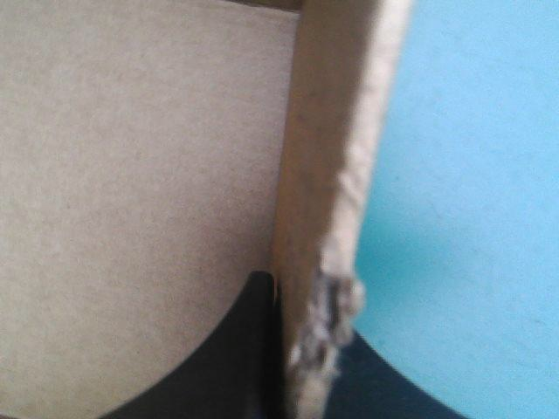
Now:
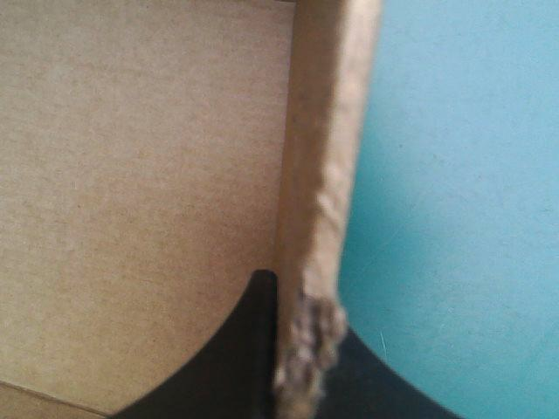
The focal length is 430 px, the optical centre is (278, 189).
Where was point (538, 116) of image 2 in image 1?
[553, 197]
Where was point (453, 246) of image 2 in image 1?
[392, 315]
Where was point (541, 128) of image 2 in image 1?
[549, 213]
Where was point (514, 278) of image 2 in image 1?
[448, 375]
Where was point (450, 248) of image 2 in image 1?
[388, 315]
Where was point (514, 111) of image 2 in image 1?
[528, 181]
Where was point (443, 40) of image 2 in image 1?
[479, 59]
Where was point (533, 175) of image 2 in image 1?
[517, 265]
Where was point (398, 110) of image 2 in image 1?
[391, 126]
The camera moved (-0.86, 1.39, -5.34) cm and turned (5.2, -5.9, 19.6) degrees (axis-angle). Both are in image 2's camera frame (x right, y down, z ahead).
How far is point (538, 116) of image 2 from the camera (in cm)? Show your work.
In image 1: (553, 197)
Lens distortion: small
Corrected for the turn = (553, 197) rotated by (-5.2, 5.9, -19.6) degrees = (610, 130)
Disparity in x = 610 − 538 = 72 px
Pixels from centre = 610 − 278 = 332 px
Depth = (focal length × move right − pixels from centre × move ahead) / disparity = (430 × (-0.86) − 332 × (-5.34)) / 72 = (-369.8 − (-1772.88)) / 72 = 1403.08 / 72 = 19.5 cm
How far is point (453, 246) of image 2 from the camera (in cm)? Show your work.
In image 1: (392, 315)
Lens distortion: small
Corrected for the turn = (392, 315) rotated by (-5.2, 5.9, -19.6) degrees = (490, 307)
Disparity in y = 307 − 246 = 61 px
Pixels from centre = 307 − 189 = 118 px
Depth = (focal length × move down − pixels from centre × move ahead) / disparity = (430 × 1.39 − 118 × (-5.34)) / 61 = (597.7 − (-630.12)) / 61 = 1227.82 / 61 = 20.1 cm
